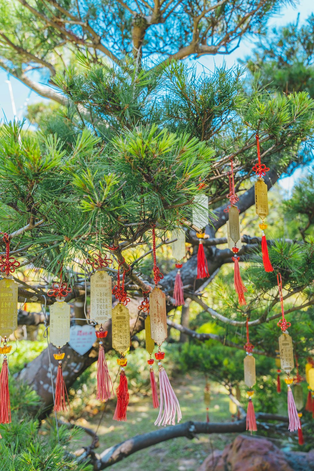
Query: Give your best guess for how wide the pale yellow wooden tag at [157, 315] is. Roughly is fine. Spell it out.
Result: Twenty-seven millimetres
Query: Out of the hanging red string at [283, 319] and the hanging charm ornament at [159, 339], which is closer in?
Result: The hanging charm ornament
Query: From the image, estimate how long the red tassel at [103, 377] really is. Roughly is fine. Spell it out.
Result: Ninety-six millimetres
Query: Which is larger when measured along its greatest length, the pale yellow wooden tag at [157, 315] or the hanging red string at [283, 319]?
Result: The hanging red string
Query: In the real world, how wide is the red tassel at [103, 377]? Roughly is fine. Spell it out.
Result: Twenty-one millimetres
